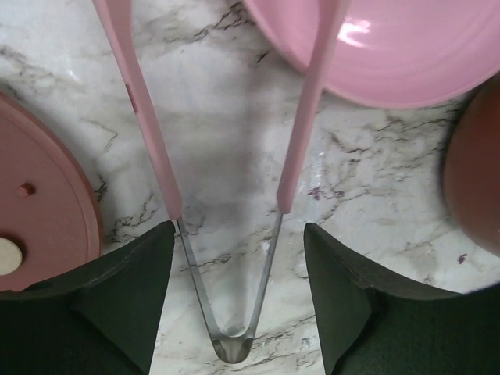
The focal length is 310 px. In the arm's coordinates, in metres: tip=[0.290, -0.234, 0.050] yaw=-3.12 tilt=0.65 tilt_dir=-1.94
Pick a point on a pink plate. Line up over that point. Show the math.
Pink plate: at (407, 54)
Where the gripper would land: (225, 208)
Offset right in the picture ≈ 0.104 m
Offset up in the picture ≈ 0.086 m
Picture right, in the arm's axes = (cos(yaw), sin(yaw)) = (cos(-3.12), sin(-3.12)) = (-1.000, -0.022)
Picture up, in the arm's axes = (-sin(yaw), cos(yaw)) = (0.022, -1.000)
Move = offset right × picture right + offset up × picture up = 0.104 × (-1.000, -0.022) + 0.086 × (0.022, -1.000) = (-0.102, -0.088) m
New position = tip + move = (0.290, -0.234) + (-0.102, -0.088) = (0.188, -0.322) m
Length of the move = √((-0.102)² + (-0.088)²) = 0.135 m
Already lined up (within 0.02 m)? 0.135 ≥ 0.02, so no
